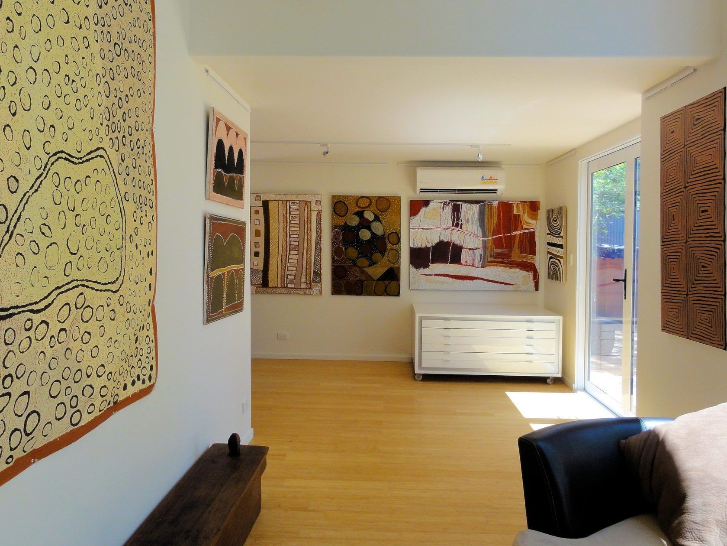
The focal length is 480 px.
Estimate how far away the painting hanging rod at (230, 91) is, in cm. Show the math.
Opposite edges: (204, 67), (250, 110)
Physical span ~ 35.6 cm
Span in the image = sqrt((250 - 204)**2 + (110 - 67)**2) = 63 px
Depth = focal length * physical span / span in the image = 480 * 35.6 / 63 = 271.2 cm
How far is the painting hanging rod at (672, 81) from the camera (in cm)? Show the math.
Opposite edges: (642, 97), (695, 67)
Physical span ~ 32.3 cm
Span in the image = sqrt((695 - 642)**2 + (97 - 67)**2) = 61 px
Depth = focal length * physical span / span in the image = 480 * 32.3 / 61 = 254.2 cm
